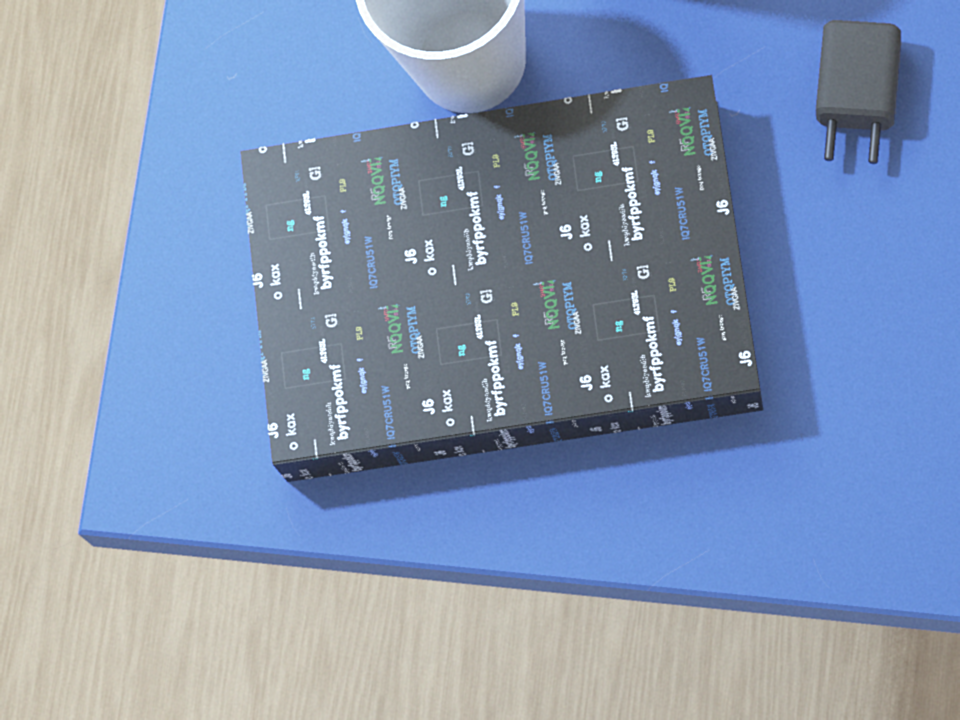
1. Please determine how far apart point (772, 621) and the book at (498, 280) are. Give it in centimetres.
84 cm.
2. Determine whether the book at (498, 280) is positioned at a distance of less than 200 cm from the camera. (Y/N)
Y.
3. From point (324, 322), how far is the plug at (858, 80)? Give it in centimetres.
25 cm.
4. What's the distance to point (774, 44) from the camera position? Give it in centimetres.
136 cm.
